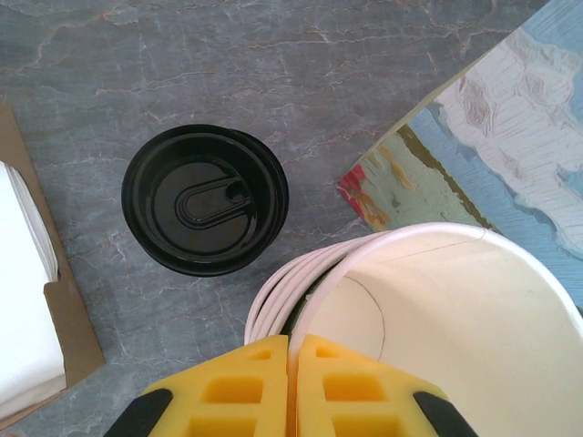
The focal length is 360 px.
To protect a centred gripper from the paper bag at (474,155), on which side should a bumper pad go, left or right?
=> right
Swinging the camera left or right would put the paper bag at (474,155) closer to the centre of view. Which is it?
=> right
